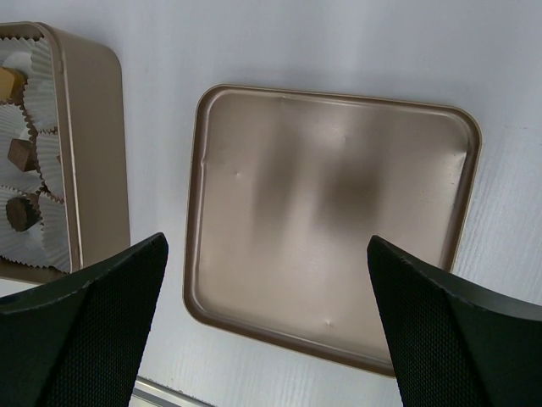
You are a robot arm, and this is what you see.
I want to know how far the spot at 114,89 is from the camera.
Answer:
About 10.0 in.
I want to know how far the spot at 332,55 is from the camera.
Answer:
About 8.5 in.
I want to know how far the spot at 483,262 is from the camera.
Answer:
About 8.3 in.
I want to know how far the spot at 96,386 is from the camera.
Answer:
About 3.6 in.
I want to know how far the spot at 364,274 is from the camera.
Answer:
About 9.2 in.
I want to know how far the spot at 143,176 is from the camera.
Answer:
About 10.6 in.
